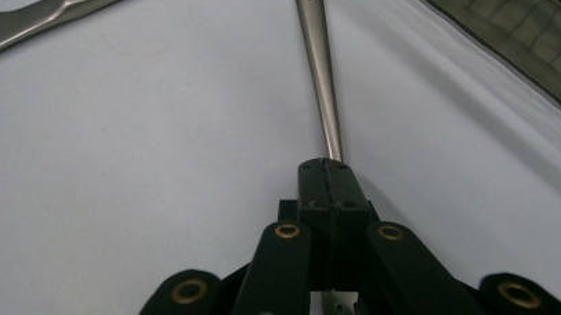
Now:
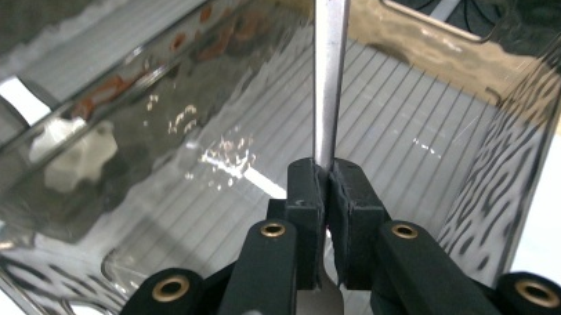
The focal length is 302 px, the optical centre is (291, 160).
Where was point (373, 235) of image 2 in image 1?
on the gripper
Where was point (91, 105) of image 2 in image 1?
moved
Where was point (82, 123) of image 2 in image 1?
out of view
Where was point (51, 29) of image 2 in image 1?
out of view
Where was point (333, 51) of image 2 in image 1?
moved
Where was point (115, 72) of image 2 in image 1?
out of view
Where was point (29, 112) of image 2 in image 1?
out of view
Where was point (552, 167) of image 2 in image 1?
out of view
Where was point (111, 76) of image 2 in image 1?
out of view
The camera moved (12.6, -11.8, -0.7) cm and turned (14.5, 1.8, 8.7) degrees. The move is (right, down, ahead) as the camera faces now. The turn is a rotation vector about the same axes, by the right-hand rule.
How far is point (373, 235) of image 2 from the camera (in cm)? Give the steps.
Same point in image 1: it moves with the camera, so can't triangulate
Depth ≈ 7.3 cm
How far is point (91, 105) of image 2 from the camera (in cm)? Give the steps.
Same point in image 1: it moved, so can't triangulate
Depth ≈ 13.0 cm
